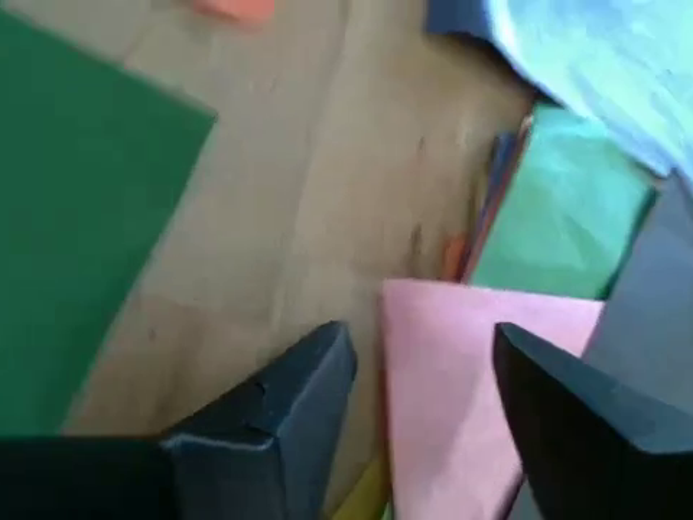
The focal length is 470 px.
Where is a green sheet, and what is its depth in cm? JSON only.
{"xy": [58, 145], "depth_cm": 8.1}
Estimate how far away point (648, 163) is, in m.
0.17
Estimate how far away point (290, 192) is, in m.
0.10
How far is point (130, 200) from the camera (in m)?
0.08
